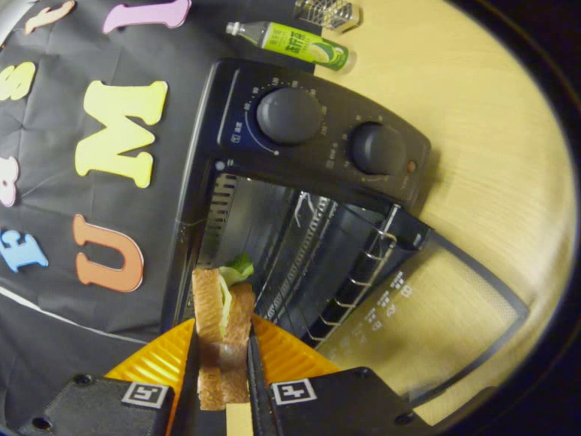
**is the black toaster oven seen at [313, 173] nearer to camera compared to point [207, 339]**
No

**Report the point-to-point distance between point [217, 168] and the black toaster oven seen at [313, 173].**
5.2 centimeters

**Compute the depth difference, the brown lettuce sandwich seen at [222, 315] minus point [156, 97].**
-39.5 centimeters

